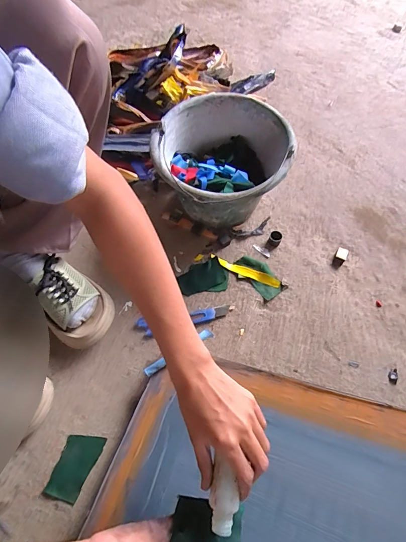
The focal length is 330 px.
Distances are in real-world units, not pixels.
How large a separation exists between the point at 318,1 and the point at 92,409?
1.42 m

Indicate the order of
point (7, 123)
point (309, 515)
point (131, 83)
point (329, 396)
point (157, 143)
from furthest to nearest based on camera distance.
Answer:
point (131, 83) > point (157, 143) > point (329, 396) > point (309, 515) > point (7, 123)

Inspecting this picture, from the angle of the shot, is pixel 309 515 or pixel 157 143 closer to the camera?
pixel 309 515

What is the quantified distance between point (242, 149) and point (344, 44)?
0.65 meters

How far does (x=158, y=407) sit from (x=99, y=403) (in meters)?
0.10

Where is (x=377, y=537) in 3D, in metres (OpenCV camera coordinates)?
(0.176, 0.270, 0.336)

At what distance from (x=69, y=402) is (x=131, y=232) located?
34.5 cm

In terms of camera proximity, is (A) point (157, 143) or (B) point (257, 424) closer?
(B) point (257, 424)

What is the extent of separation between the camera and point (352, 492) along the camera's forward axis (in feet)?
1.20

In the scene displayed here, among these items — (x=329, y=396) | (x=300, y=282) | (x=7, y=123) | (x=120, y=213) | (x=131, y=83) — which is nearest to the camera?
(x=7, y=123)

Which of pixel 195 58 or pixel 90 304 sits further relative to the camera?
pixel 195 58

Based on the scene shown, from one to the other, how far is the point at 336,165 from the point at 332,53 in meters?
0.46

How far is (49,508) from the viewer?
0.46 meters

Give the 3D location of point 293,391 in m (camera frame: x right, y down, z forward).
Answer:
(0.120, 0.160, 0.443)

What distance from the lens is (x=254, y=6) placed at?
111.6 cm

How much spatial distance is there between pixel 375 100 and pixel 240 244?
0.62m

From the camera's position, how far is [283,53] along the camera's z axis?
98.0 centimetres

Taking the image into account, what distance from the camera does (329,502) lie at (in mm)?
366

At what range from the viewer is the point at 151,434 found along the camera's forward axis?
0.47 meters

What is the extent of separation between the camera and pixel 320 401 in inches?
16.77

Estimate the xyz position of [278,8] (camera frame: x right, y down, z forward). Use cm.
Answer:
(25.0, -87.2, 110.3)

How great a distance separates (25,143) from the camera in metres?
0.23

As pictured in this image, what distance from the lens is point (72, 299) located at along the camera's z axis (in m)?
0.53
